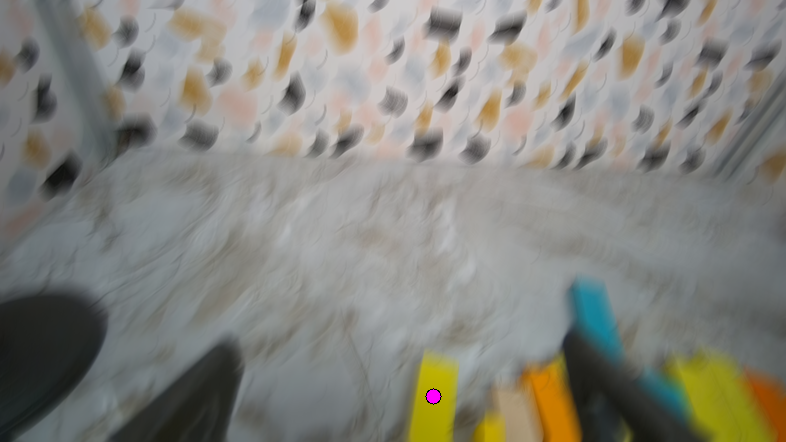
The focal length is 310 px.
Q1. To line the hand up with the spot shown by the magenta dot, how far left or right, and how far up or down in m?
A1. Needs 0.033 meters right and 0.153 meters down to point at the spot shown by the magenta dot.

